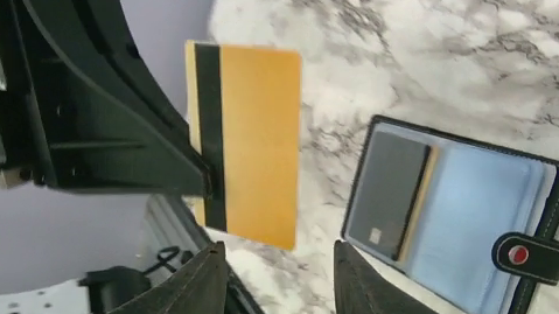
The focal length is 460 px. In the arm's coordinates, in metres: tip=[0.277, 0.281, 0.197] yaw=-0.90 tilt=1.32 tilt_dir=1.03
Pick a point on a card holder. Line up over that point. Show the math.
Card holder: at (462, 213)
Spot straight below the gripper: (508, 271)
Error right in the image ≈ -0.042 m
Error up in the image ≈ 0.041 m
Image right, in the arm's axes = (cos(yaw), sin(yaw)) = (cos(-0.90), sin(-0.90)) = (0.622, -0.783)
Image up, in the arm's axes = (-sin(yaw), cos(yaw)) = (0.783, 0.622)
Move = error right × image right + error up × image up = -0.042 × (0.622, -0.783) + 0.041 × (0.783, 0.622) = (0.006, 0.058) m
Goal = tip + move = (0.277, 0.281) + (0.006, 0.058) = (0.283, 0.339) m
Length of the move = √(0.006² + 0.058²) = 0.058 m
Lined up before moving (within 0.02 m)? 0.058 ≥ 0.02, so no
